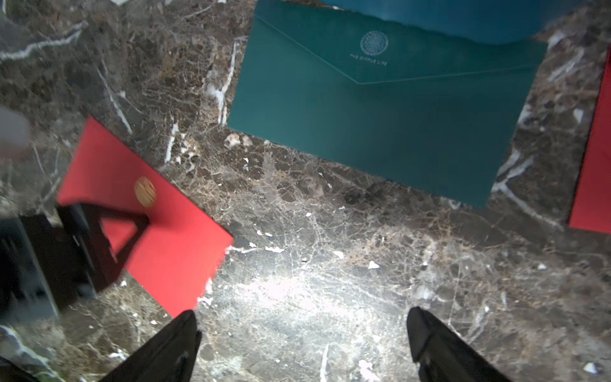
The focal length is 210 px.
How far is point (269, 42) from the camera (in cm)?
19.1
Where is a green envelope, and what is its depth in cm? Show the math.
Position in the image: (396, 115)
Endpoints: (243, 60), (515, 125)
Size in pixels = sqrt((515 - 243)**2 + (125 - 60)**2) = 280 px
Physical size ~ 22.0 cm
Distance = focal length * physical size / size in pixels = 210 * 22.0 / 280 = 16.5 cm
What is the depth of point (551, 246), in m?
0.147
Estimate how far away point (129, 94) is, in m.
0.231
